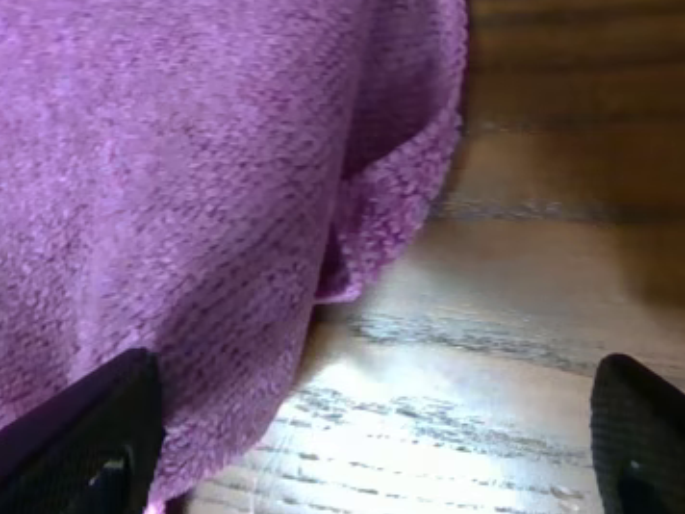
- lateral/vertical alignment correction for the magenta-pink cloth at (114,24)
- Left 54 millimeters; up 45 millimeters.
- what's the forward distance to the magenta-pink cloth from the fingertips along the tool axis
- Approximately 59 millimeters.
